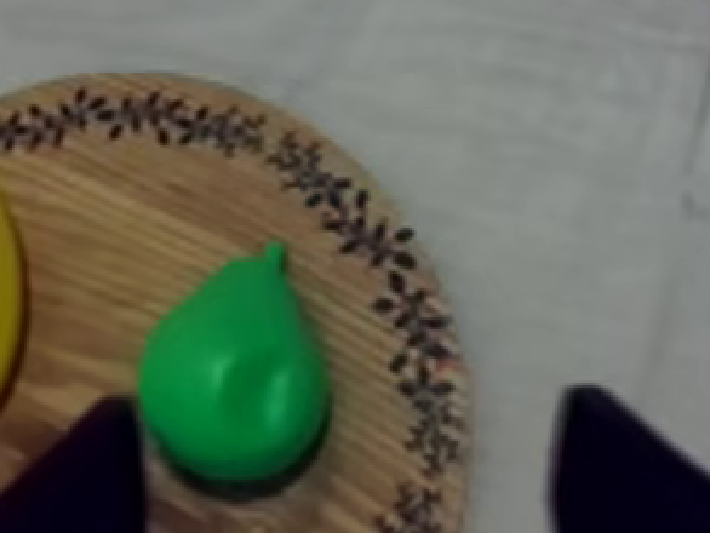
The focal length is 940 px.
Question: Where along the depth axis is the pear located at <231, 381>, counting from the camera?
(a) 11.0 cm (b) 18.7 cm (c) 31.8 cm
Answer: c

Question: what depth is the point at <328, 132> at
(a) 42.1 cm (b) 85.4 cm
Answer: a

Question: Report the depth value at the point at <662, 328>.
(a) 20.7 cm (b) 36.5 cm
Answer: b

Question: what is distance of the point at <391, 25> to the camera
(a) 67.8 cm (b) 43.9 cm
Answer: b

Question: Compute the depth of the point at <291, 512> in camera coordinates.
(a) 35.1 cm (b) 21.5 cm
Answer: a

